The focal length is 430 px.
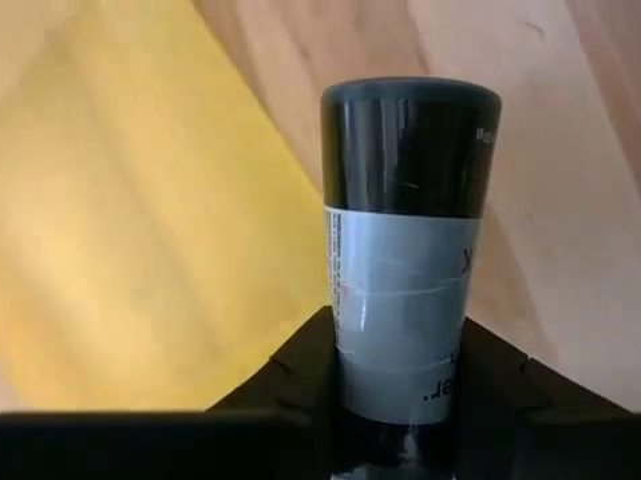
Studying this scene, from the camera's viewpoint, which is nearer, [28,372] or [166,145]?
[166,145]

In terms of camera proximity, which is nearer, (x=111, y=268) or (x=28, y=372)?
(x=111, y=268)

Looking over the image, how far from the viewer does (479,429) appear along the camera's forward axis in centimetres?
7.1

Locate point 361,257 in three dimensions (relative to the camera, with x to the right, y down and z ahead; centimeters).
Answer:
(0.7, 0.3, 7.3)

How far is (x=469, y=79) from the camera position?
0.487 feet

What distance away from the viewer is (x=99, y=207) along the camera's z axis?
0.216 metres

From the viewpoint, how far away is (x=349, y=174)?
73 millimetres

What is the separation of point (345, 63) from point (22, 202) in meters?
0.184

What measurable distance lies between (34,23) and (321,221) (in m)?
0.162

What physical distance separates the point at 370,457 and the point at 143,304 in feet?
0.569

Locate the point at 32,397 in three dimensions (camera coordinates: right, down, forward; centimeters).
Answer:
(-17.0, 9.4, 26.5)

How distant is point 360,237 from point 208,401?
0.181m

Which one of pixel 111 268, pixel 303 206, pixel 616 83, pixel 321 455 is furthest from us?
pixel 111 268

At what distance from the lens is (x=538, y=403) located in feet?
0.191

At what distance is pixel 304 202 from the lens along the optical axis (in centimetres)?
17.9

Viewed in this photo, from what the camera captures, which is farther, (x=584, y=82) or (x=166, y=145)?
(x=166, y=145)

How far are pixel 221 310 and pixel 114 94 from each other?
0.356ft

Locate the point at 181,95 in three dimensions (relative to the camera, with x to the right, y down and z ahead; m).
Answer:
(-0.059, -0.061, 0.188)

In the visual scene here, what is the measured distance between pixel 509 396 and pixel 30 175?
245 millimetres

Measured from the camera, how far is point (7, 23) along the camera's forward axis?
8.30 inches

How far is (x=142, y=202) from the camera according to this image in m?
0.207

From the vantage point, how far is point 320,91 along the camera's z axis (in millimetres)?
167

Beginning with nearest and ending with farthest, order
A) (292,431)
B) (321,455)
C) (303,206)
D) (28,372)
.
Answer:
(292,431), (321,455), (303,206), (28,372)
